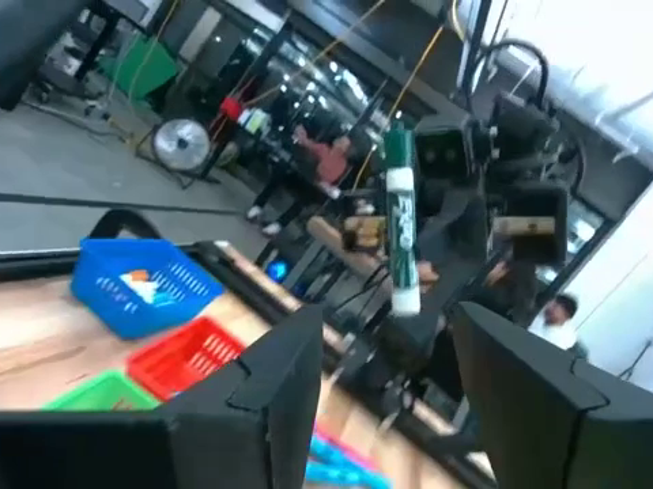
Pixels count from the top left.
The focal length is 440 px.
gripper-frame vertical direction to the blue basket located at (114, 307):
down
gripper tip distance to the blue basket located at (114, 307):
42.5 cm
